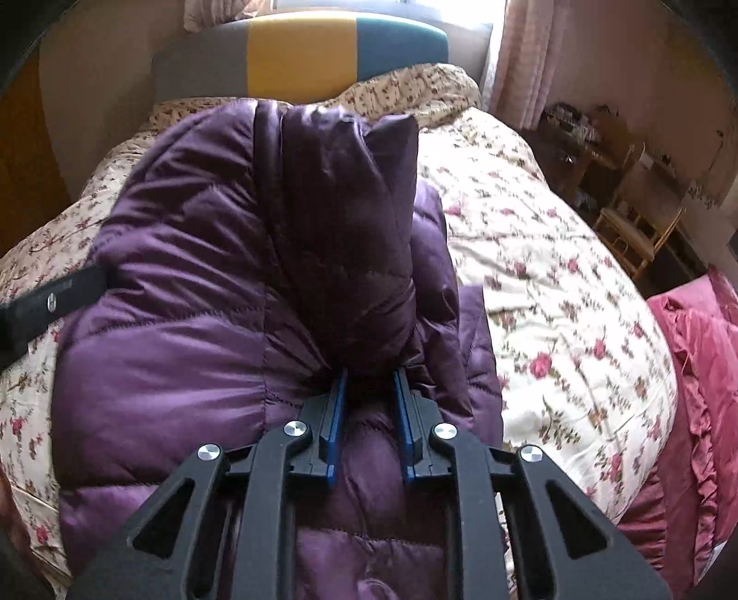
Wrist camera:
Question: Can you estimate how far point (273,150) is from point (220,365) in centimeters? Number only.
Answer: 9.5

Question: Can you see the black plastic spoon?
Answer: no

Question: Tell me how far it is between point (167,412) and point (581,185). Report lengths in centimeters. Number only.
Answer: 186.1

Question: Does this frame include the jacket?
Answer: yes

